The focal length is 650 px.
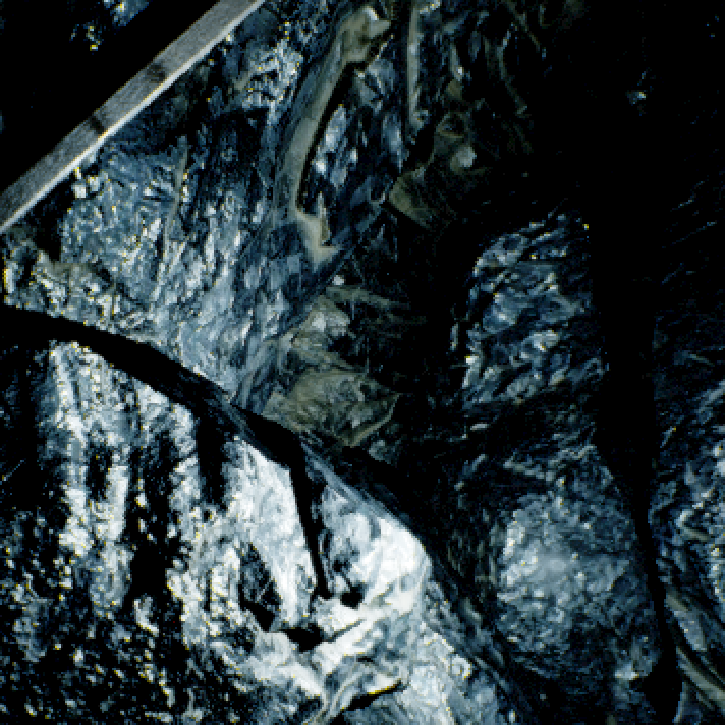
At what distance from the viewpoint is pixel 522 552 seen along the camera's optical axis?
24.8 feet

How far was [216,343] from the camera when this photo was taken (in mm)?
4995

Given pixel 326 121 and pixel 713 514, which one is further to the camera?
pixel 713 514

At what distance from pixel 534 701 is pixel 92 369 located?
643 cm

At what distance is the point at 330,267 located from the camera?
6.32 metres

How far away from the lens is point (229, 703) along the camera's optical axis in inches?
130

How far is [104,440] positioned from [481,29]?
17.3ft

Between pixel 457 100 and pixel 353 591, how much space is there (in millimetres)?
5384

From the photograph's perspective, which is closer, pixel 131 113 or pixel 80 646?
pixel 131 113

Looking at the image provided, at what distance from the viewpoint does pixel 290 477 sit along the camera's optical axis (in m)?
4.04

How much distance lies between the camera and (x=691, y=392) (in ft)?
26.7

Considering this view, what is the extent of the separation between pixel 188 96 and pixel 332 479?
102 inches

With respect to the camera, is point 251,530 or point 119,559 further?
point 251,530

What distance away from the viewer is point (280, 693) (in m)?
3.61

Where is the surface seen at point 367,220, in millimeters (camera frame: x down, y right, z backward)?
(-1288, 15, -6358)

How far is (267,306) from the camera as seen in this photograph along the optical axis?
5465 mm

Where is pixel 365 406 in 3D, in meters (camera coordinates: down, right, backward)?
(0.61, 0.01, -8.56)

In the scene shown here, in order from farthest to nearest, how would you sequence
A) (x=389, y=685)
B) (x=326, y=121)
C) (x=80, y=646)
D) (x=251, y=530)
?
(x=326, y=121) > (x=389, y=685) > (x=251, y=530) > (x=80, y=646)

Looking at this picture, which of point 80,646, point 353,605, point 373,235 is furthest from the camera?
point 373,235

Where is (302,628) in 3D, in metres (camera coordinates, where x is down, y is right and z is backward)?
(1.65, -0.38, -3.83)

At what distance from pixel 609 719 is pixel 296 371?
5415mm

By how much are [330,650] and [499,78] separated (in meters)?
6.10

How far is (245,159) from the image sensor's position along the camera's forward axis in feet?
15.2
